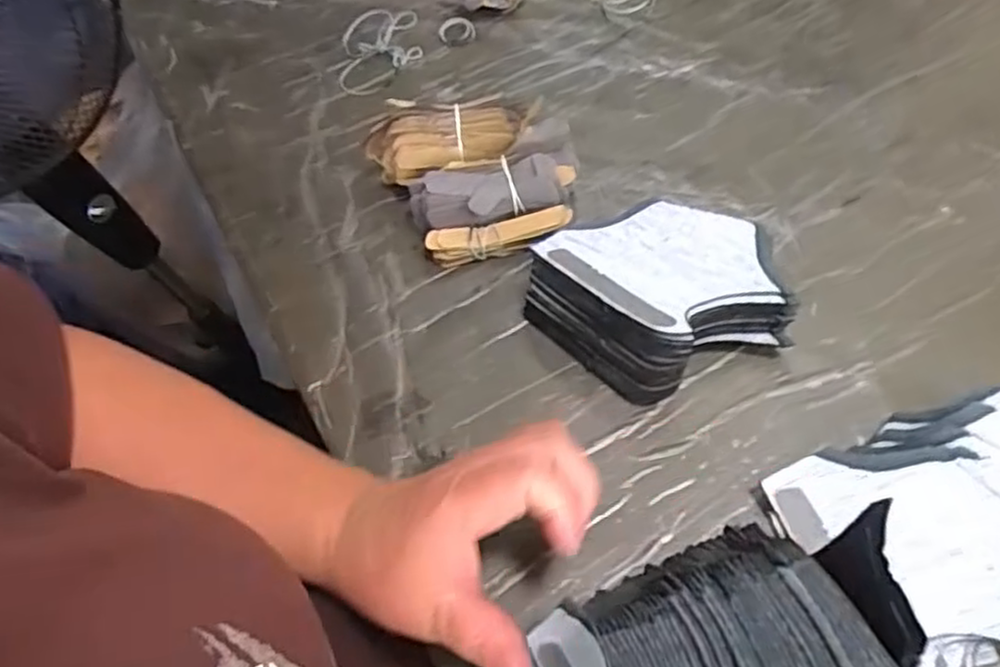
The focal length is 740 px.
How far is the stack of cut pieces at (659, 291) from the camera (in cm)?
45.4
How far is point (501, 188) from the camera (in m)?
0.499
